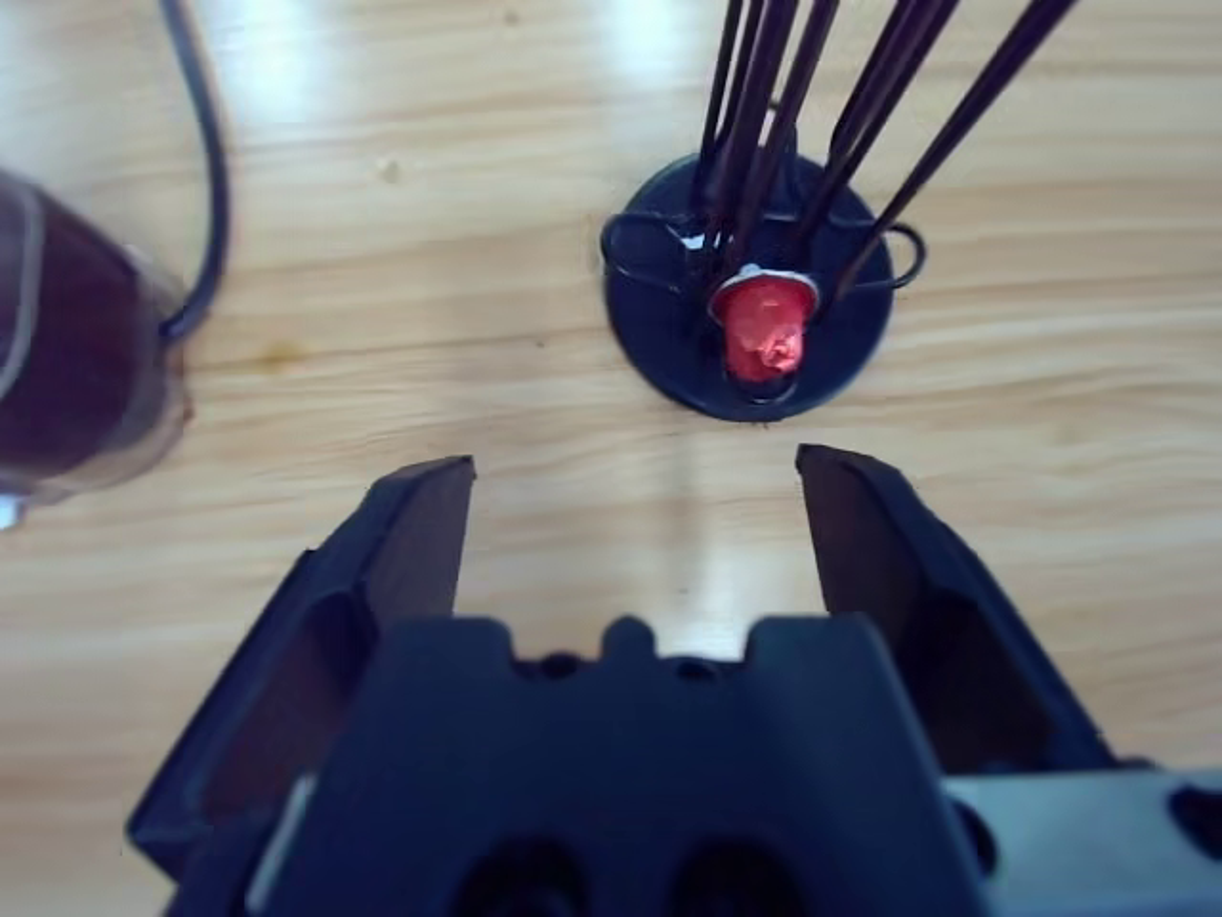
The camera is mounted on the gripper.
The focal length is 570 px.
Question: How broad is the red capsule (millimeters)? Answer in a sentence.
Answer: A gripper closing on the red capsule needs an opening of about 31 mm.

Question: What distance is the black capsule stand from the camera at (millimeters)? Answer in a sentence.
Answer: The black capsule stand sits 217 mm from the camera.

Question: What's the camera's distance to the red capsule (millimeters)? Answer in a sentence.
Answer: The red capsule sits 181 mm from the camera.

